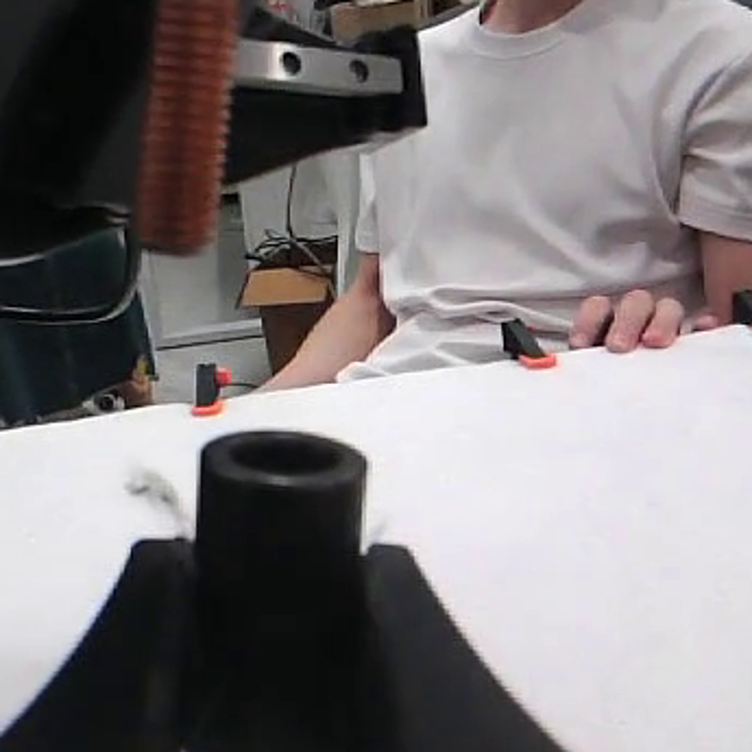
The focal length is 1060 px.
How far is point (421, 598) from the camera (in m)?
0.101
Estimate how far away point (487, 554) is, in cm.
44.0
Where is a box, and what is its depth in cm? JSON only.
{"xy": [293, 299], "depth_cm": 229.1}
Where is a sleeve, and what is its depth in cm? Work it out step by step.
Position in the image: (744, 190)
Endpoints: (744, 55), (744, 240)
Span in pixels = 240 - 55 = 185 px
Real span ≈ 13.7 cm
Depth = focal length × real span / span in pixels = 1060 × 13.7 / 185 = 78.5 cm
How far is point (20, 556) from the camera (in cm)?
48.9
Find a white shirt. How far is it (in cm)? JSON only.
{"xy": [633, 125], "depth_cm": 82.8}
